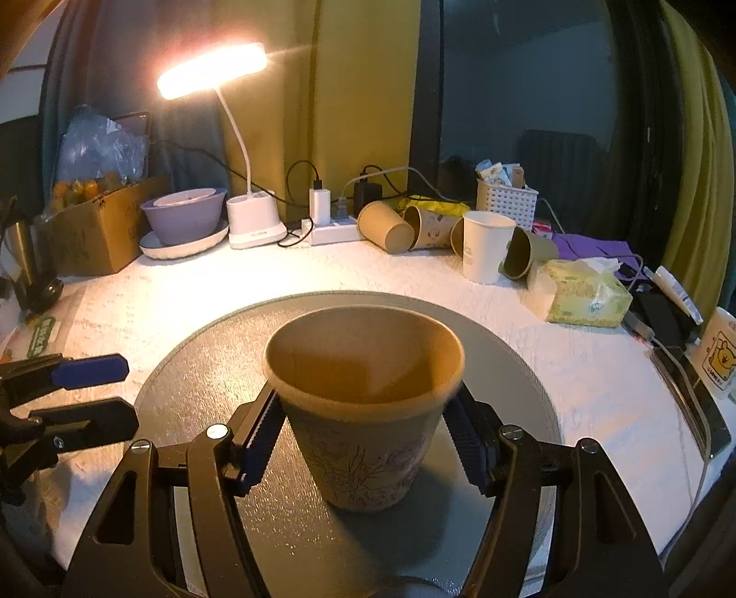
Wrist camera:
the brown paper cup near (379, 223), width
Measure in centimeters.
Roughly 5.8 centimeters
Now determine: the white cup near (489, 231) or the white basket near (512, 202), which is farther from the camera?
The white basket
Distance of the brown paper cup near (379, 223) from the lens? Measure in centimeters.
Roughly 42.0 centimeters
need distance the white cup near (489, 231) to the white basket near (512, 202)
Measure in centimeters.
Roughly 18.1 centimeters
